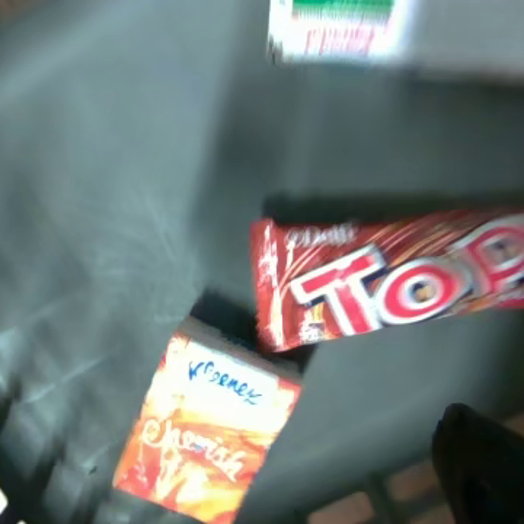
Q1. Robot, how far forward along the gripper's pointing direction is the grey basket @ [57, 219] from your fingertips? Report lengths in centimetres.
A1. Approximately 11.7 centimetres.

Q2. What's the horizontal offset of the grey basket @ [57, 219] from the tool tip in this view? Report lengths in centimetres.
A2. Left: 6.1 centimetres.

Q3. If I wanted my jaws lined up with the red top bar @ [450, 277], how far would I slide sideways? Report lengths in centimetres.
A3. Right: 8.9 centimetres.

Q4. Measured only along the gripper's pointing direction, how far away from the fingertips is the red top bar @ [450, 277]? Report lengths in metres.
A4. Approximately 0.078 metres.

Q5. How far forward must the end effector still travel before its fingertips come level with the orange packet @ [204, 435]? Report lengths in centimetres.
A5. Approximately 6.3 centimetres.

